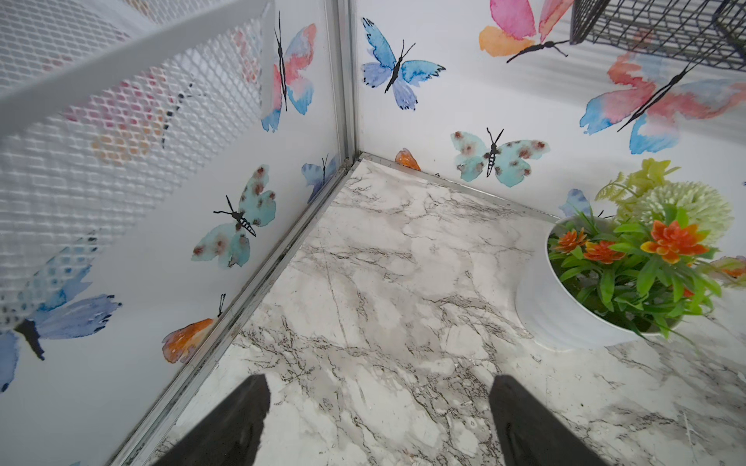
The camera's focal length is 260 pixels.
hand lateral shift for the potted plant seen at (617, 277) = 21.2 centimeters to the right
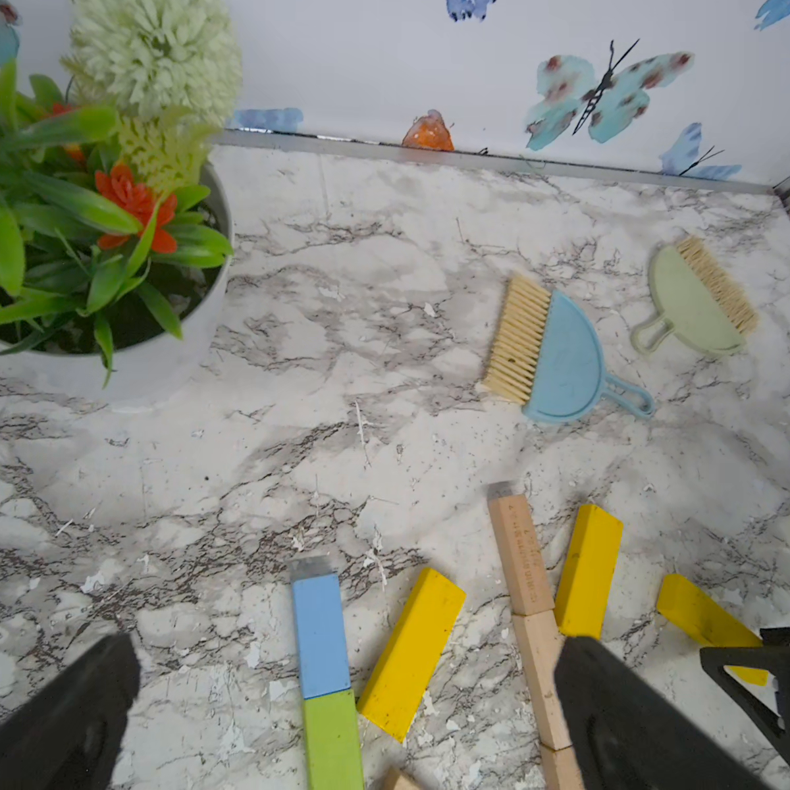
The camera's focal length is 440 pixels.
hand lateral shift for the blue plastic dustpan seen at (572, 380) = 19.7 centimeters to the right
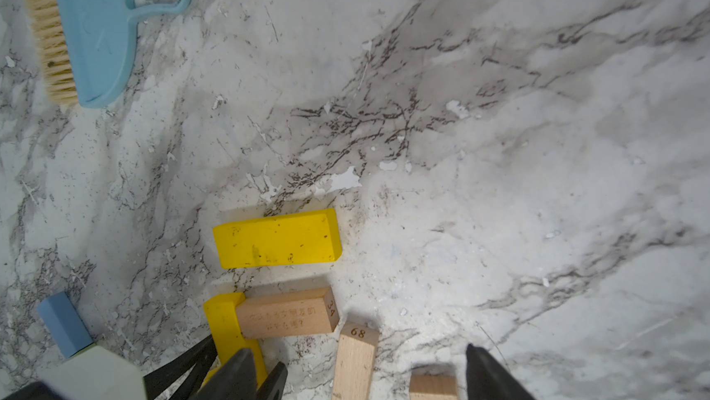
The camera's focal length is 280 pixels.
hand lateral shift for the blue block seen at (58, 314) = 30.2 centimeters to the left
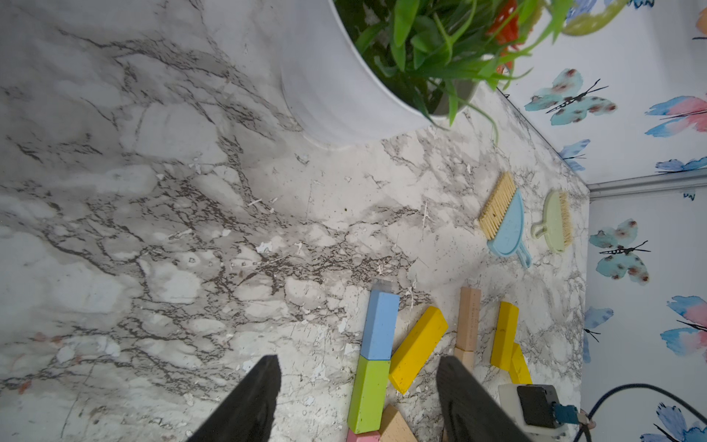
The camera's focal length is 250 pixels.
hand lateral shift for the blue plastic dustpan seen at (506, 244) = 24.5 centimeters to the right
